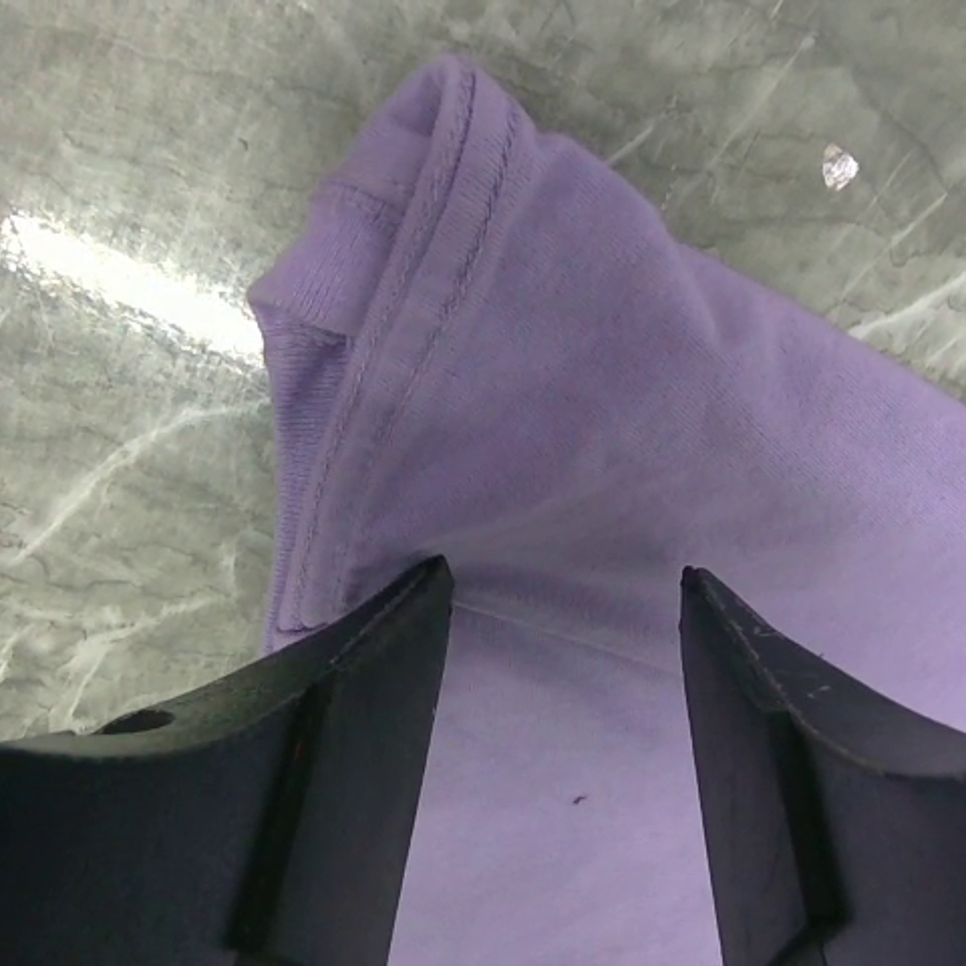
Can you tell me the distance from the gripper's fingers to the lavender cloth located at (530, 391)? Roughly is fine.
Approximately 0.04 m
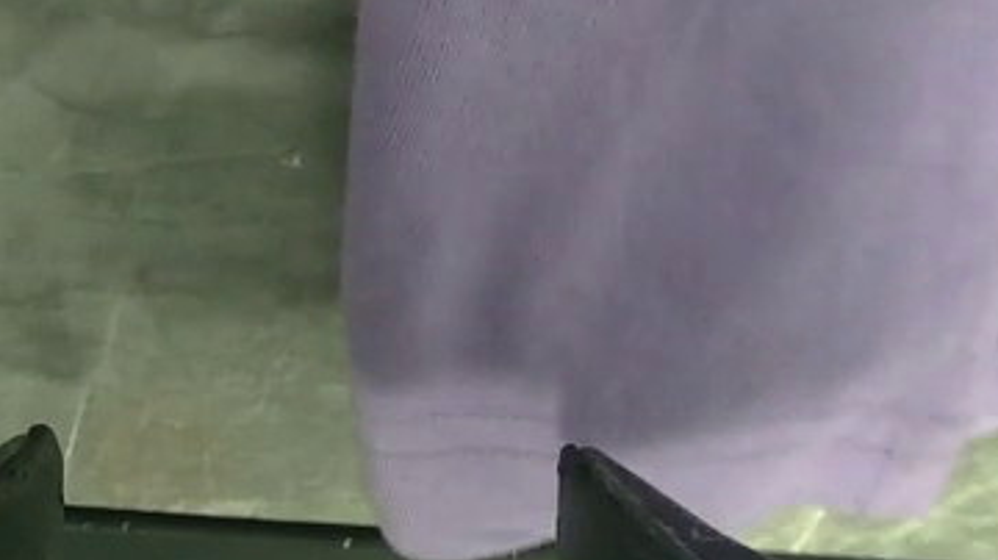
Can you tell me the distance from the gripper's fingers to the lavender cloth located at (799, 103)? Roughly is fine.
Approximately 0.08 m
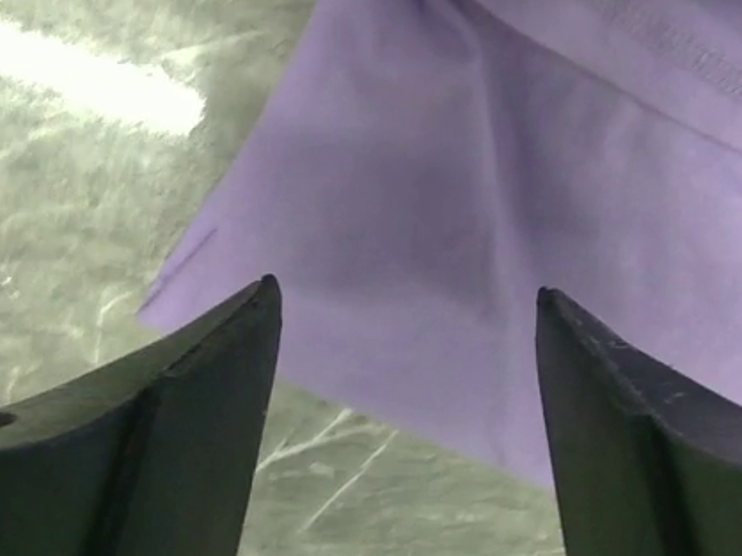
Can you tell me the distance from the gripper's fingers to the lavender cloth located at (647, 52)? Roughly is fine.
Approximately 0.09 m
